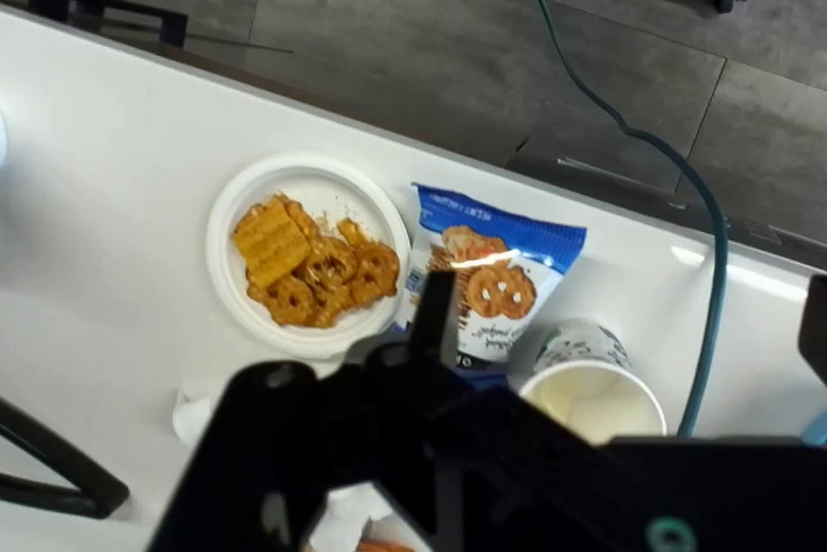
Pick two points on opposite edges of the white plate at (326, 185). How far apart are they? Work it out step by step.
Physical size ~ 14.8 cm
Edge pixels: (265, 342), (347, 166)
Size in the image = sqrt((347 - 265)**2 + (342 - 166)**2) = 194 px
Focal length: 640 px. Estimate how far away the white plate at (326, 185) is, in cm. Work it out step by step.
Depth = focal length * physical size / size in the image = 640 * 14.8 / 194 = 48.8 cm
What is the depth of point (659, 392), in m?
0.50
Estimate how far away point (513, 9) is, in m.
1.31
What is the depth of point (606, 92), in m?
1.36
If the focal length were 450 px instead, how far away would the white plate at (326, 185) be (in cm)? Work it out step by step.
Depth = focal length * physical size / size in the image = 450 * 14.8 / 194 = 34.3 cm
